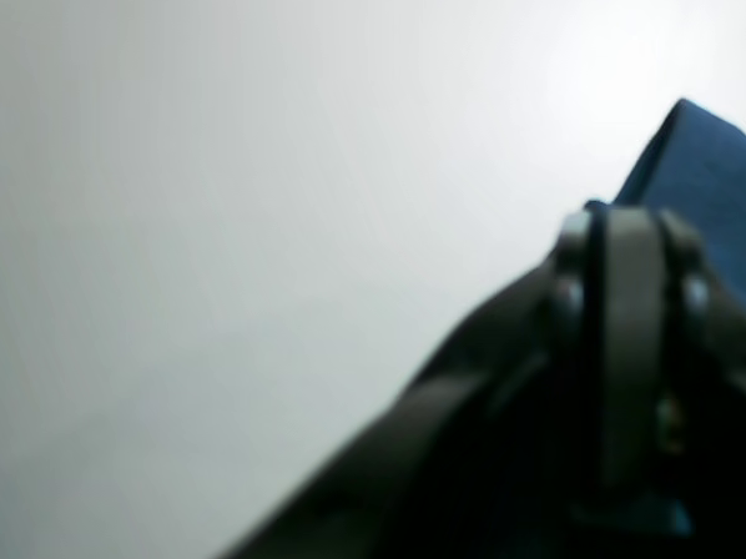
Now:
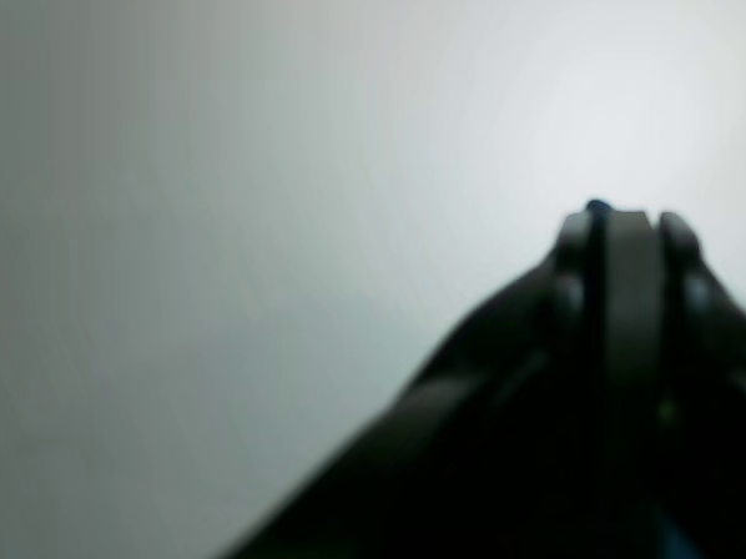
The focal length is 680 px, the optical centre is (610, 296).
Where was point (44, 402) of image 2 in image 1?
[114, 248]
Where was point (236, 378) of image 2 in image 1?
[299, 226]
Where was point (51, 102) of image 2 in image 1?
out of view
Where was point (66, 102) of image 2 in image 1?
out of view
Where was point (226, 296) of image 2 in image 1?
[286, 146]
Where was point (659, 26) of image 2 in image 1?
out of view
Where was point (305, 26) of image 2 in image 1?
out of view
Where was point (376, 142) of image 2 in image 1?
out of view
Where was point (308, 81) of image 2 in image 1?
out of view
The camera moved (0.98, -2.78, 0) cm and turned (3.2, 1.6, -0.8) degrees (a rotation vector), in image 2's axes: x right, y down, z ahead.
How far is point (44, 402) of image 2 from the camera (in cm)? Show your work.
Match in image 1: (114, 248)
Lens distortion: small
Corrected for the turn = (114, 248) rotated by (-3.2, -1.6, 0.8) degrees = (86, 278)
Parallax in y = 278 − 402 = -124 px
Pixels from centre = 278 − 296 = -18 px
Depth = (focal length × move down − pixels from centre × move ahead) / parallax = (680 × (-2.78) − (-18) × 0) / (-124) = (-1890.4 − 0) / (-124) = -1890.4 / (-124) = 15.2 cm
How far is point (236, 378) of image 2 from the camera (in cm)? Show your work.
Match in image 1: (299, 226)
Lens distortion: small
Corrected for the turn = (299, 226) rotated by (-3.2, -1.6, 0.8) degrees = (278, 259)
Parallax in y = 259 − 378 = -119 px
Pixels from centre = 259 − 296 = -37 px
Depth = (focal length × move down − pixels from centre × move ahead) / parallax = (680 × (-2.78) − (-37) × 0) / (-119) = (-1890.4 − 0) / (-119) = -1890.4 / (-119) = 15.9 cm
